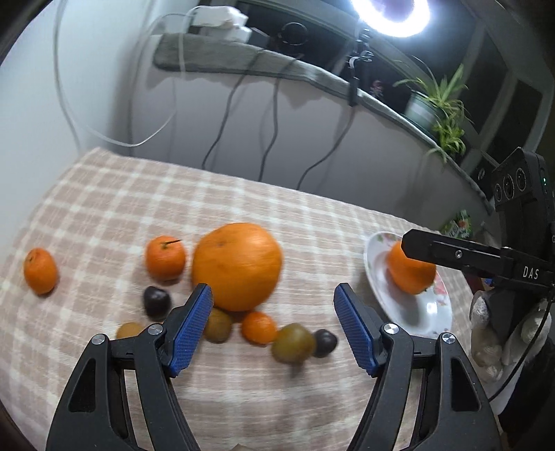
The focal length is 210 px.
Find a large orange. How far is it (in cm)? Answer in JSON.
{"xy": [238, 259], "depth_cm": 13.9}
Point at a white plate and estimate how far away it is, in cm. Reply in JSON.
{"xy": [425, 314], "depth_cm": 22.8}
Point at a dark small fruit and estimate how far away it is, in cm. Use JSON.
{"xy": [326, 342], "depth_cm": 15.6}
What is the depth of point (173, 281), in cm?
16.7
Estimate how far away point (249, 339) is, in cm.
15.4
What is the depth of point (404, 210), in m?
0.656
